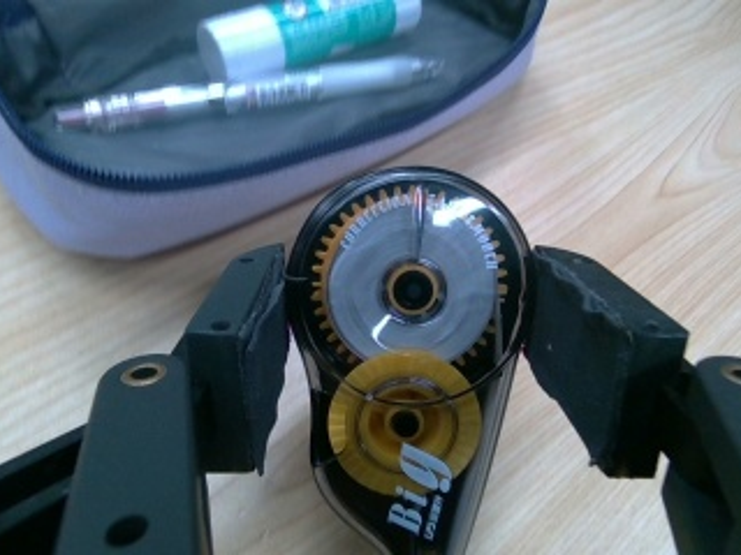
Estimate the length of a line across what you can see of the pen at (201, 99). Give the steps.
Physical size ≈ 15.2 cm
Edge pixels: (57, 120), (440, 67)
Size in pixels = √((440 − 57)² + (120 − 67)²) = 387 px
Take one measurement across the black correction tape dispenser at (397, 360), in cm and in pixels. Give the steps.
Physical size ≈ 3.8 cm
Edge pixels: (304, 360), (515, 360)
Size in pixels = 515 − 304 = 211 px
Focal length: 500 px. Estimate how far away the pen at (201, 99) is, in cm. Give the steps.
Depth = focal length × physical size / size in pixels = 500 × 15.2 / 387 = 19.6 cm
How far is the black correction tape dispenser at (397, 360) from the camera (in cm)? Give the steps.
Depth = focal length × physical size / size in pixels = 500 × 3.8 / 211 = 9.0 cm
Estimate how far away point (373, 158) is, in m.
0.17
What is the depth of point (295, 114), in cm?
19.1
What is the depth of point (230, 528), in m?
0.12
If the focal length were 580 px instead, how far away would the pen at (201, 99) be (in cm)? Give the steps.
Depth = focal length × physical size / size in pixels = 580 × 15.2 / 387 = 22.8 cm
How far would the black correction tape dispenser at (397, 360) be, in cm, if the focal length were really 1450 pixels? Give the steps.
Depth = focal length × physical size / size in pixels = 1450 × 3.8 / 211 = 26.1 cm
